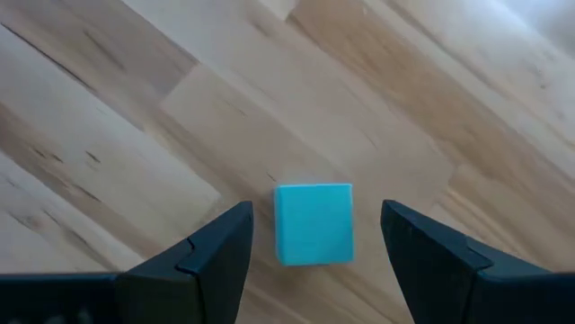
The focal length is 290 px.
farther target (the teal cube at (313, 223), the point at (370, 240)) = point at (370, 240)
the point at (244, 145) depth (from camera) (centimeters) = 14.5
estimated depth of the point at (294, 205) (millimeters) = 115
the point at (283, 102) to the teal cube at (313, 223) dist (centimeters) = 6.6
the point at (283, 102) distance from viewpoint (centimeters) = 14.9
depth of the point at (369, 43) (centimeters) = 15.7
